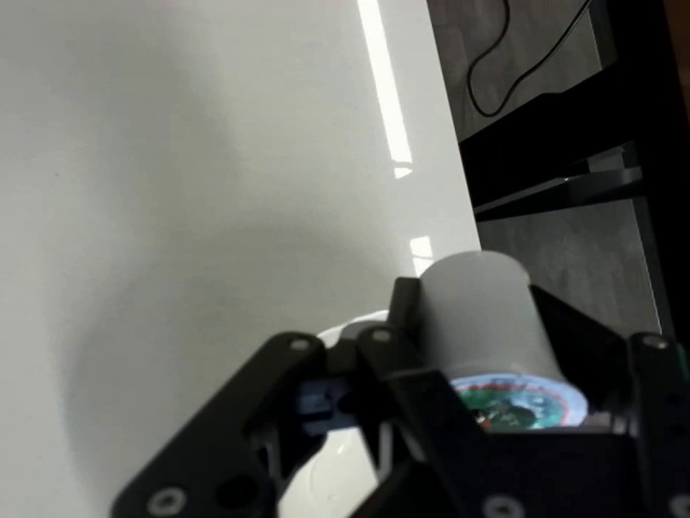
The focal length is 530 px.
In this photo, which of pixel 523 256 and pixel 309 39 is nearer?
pixel 309 39

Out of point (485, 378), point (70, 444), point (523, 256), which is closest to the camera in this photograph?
point (485, 378)

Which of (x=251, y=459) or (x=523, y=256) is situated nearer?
(x=251, y=459)

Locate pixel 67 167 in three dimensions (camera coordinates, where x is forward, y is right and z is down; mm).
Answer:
(221, -113, -37)

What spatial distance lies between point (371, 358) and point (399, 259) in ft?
0.523

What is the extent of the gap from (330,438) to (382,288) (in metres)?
0.076

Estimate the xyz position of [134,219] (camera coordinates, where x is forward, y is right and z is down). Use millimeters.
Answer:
(228, -89, -17)

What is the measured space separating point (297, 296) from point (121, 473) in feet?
0.331

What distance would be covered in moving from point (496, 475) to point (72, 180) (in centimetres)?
20.8

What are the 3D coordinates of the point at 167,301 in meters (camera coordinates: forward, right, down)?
(0.228, -0.075, 0.018)

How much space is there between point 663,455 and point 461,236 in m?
0.214

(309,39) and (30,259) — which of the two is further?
(309,39)

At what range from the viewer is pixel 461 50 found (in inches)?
52.61

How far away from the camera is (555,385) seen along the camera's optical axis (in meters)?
0.121

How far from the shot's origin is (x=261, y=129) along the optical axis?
0.252m

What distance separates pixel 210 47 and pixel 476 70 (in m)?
1.237

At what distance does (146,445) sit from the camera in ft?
0.719

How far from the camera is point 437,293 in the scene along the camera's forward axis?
5.90 inches

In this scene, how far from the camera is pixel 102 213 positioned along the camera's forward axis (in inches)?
8.80

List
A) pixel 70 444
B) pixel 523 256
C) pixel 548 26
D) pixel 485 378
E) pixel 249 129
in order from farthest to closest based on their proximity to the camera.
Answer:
pixel 548 26 > pixel 523 256 > pixel 249 129 > pixel 70 444 > pixel 485 378

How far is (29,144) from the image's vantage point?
21.7 centimetres

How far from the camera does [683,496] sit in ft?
0.225

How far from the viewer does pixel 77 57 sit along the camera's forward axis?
0.227 meters
